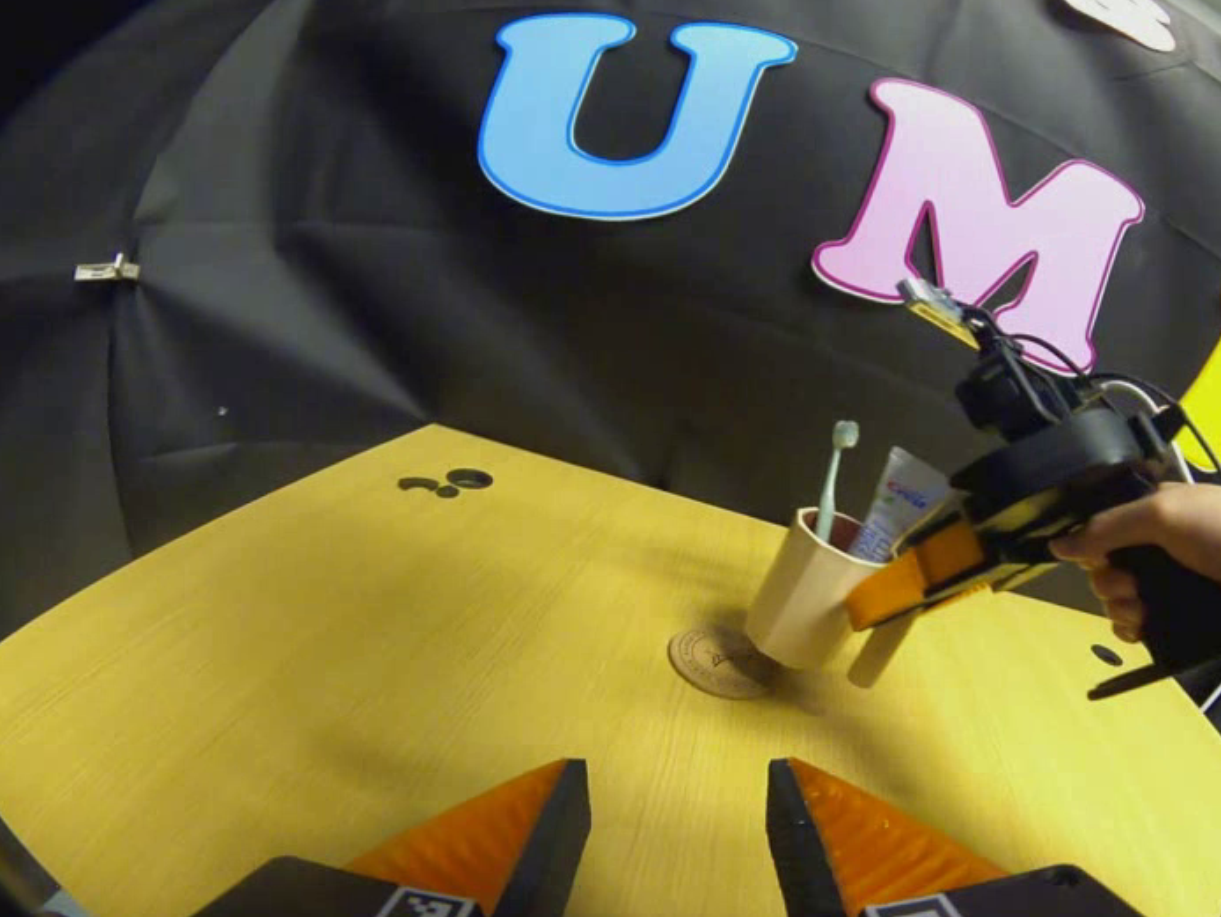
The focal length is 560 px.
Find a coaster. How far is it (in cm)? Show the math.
Location: (718, 660)
Edge pixels: (667, 648), (773, 675)
Size in the image = √((773 − 667)² + (675 − 648)²) = 109 px
Actual size ≈ 8.9 cm
Depth = focal length × actual size / size in the image = 560 × 8.9 / 109 = 45.7 cm
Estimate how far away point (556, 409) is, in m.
0.683
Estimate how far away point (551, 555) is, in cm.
51.6
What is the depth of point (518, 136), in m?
0.447
